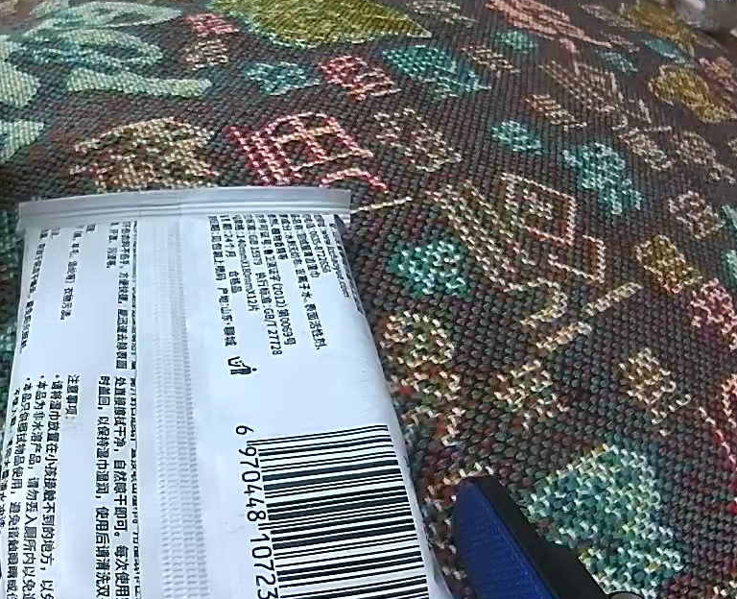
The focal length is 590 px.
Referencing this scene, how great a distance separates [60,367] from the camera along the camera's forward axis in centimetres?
11.1

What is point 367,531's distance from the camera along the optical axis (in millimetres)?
103

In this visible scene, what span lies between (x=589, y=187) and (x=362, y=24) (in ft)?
0.454

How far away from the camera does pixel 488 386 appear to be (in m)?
0.146

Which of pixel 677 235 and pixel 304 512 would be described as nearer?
pixel 304 512

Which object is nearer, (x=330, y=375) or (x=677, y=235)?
(x=330, y=375)

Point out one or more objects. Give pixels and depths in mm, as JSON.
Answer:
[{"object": "packet", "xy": [117, 456], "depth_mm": 101}, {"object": "barcode", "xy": [343, 523], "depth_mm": 103}]

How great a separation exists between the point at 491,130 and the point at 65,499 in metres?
0.194

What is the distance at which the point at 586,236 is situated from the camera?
7.48 inches

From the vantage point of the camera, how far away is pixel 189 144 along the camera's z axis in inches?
7.45

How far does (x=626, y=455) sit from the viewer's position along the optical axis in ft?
0.457

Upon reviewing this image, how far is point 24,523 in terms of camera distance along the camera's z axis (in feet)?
0.283

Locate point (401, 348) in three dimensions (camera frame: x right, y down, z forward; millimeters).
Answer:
(8, 12, 149)

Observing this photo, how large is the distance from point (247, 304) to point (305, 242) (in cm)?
2.8

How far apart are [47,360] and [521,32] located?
289mm

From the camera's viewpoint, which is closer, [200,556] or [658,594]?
[200,556]

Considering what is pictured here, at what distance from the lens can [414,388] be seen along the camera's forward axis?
5.60 inches

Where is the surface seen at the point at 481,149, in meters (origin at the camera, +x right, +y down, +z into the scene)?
(0.043, -0.054, 0.211)
